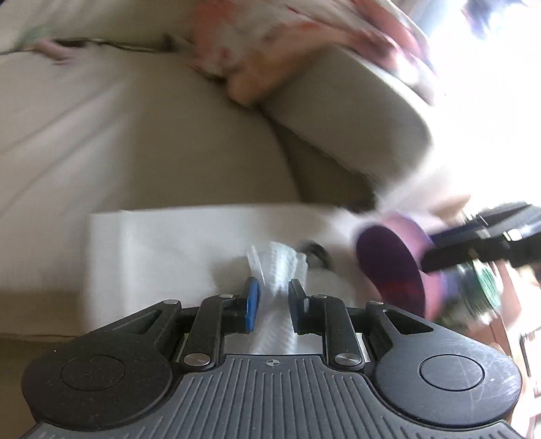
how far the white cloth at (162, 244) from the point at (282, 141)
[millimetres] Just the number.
317
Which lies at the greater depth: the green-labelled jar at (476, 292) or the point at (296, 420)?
green-labelled jar at (476, 292)
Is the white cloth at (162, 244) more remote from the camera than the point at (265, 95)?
nope
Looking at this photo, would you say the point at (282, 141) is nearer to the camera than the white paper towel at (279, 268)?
nope
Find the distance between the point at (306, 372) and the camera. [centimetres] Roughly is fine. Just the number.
5
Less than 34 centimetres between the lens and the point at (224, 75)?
nope
